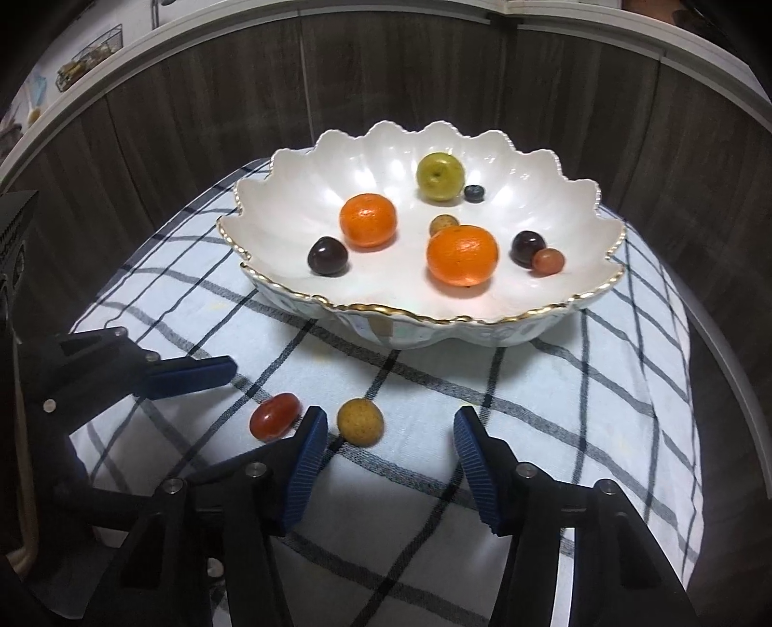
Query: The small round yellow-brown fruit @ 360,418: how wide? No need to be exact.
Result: Around 2 cm
